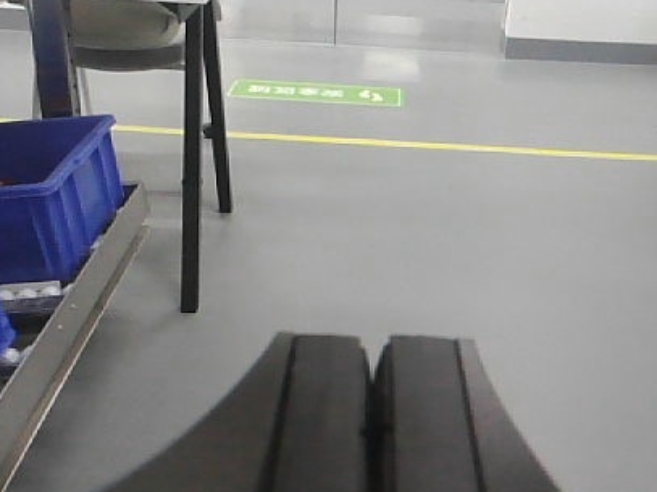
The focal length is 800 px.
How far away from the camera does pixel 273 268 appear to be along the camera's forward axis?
82.74 inches

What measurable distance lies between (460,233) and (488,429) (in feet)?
7.462

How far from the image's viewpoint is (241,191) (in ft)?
8.403

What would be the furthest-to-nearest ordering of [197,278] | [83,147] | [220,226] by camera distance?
[220,226] → [197,278] → [83,147]

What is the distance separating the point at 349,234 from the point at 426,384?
2.197 m

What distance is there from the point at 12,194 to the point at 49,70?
0.448 metres

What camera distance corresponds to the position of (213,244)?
2217 millimetres

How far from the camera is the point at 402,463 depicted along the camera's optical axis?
9.3cm

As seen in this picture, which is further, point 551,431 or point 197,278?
point 197,278

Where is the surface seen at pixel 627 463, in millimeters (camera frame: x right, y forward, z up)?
(550, 1475, -401)

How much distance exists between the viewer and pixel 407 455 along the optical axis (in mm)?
94

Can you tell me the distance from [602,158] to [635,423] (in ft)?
5.206

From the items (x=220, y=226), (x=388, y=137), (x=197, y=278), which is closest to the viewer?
(x=197, y=278)

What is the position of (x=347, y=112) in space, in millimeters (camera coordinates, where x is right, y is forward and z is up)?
(83, 3364, 569)

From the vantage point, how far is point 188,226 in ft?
6.109

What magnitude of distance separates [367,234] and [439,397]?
7.234 ft

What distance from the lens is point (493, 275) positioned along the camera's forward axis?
212.0 cm

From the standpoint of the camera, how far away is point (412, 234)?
2.319m

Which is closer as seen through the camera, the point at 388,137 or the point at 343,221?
the point at 343,221

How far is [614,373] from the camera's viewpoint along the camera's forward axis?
5.681 ft

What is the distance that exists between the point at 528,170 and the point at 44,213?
1969mm

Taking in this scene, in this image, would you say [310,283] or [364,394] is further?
[310,283]

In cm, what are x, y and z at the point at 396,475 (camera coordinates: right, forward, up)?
(0.8, 9.1, -2.6)
